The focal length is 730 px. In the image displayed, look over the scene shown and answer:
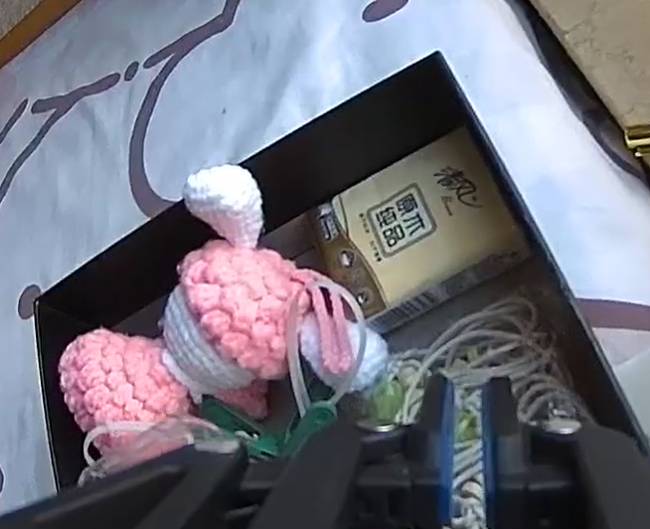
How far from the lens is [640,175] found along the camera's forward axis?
1.074 ft

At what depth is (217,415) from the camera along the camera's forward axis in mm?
282

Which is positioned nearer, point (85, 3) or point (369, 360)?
point (369, 360)

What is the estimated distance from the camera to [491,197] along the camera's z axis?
0.26 metres

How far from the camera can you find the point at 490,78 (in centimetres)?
32.3

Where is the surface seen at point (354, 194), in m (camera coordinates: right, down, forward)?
(0.011, -0.027, 0.290)

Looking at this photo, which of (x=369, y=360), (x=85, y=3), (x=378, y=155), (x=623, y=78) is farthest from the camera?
(x=85, y=3)

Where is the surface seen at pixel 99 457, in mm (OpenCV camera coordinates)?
(-86, 71, 261)

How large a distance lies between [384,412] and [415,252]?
5.9cm

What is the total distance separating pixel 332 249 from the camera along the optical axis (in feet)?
0.94

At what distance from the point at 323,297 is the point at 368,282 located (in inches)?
0.69

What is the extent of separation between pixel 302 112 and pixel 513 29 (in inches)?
4.61

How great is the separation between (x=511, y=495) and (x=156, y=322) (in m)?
0.26

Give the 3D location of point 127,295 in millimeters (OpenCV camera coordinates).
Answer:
(-86, 14, 313)

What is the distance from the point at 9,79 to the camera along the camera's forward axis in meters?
0.53

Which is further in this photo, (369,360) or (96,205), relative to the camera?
(96,205)

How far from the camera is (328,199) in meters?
0.29

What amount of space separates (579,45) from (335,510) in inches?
13.14

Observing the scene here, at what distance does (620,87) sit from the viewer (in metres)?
0.33

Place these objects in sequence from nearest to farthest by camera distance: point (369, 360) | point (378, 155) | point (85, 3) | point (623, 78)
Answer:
point (369, 360)
point (378, 155)
point (623, 78)
point (85, 3)

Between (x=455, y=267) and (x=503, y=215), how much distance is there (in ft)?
0.08

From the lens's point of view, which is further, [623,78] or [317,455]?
[623,78]

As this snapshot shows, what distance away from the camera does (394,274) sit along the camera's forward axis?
0.881 ft
